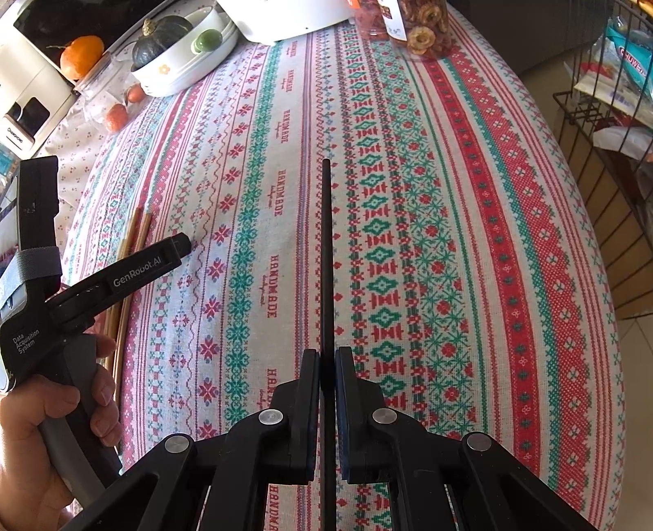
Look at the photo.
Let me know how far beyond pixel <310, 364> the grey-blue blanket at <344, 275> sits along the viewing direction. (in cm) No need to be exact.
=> Not in frame
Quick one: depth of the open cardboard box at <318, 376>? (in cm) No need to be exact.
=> Open cardboard box not visible
